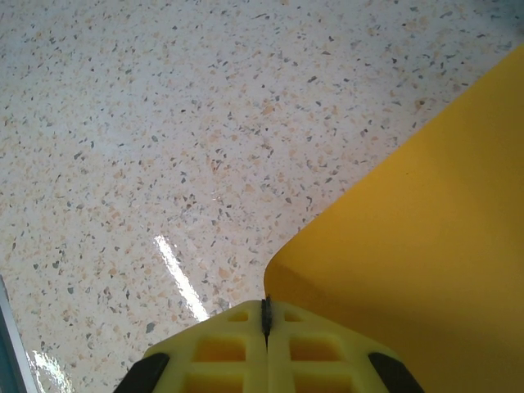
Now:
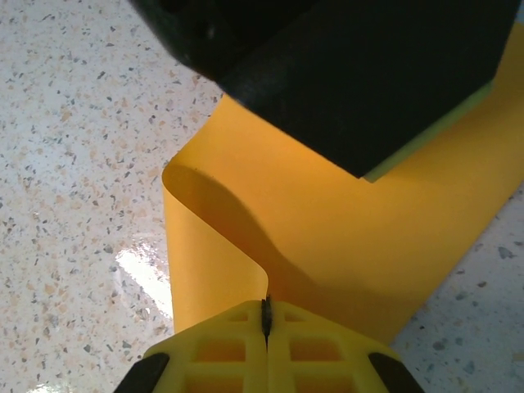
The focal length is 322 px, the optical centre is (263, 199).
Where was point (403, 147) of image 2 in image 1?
moved
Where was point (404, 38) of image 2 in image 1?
out of view
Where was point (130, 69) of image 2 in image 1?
[345, 80]
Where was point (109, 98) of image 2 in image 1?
[318, 103]
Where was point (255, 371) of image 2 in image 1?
on the gripper
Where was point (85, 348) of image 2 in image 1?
hidden
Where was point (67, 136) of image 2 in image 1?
[266, 129]
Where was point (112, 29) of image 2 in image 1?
[330, 38]
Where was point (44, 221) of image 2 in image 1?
[228, 206]
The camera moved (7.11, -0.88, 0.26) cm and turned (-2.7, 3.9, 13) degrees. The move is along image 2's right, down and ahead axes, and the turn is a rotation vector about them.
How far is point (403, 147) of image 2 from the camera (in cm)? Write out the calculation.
Same point in image 1: it moved, so can't triangulate
Estimated depth: about 6.8 cm
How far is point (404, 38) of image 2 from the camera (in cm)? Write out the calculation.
Same point in image 1: out of view, so can't triangulate
Estimated depth: about 5.2 cm
